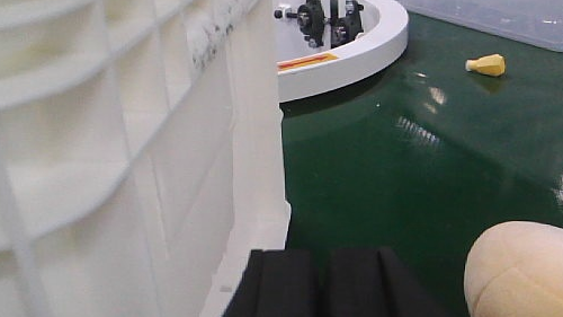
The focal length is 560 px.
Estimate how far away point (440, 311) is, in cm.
9.0
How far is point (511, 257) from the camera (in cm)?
26.6
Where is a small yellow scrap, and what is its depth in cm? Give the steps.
Position in the image: (486, 64)
Endpoints: (465, 65), (506, 65)
Span in pixels = 506 − 465 = 41 px
True span ≈ 4.6 cm
Depth = focal length × true span ÷ span in pixels = 560 × 4.6 ÷ 41 = 62.8 cm
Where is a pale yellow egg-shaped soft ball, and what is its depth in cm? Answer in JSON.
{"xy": [554, 306], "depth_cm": 24.4}
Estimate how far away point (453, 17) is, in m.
0.860
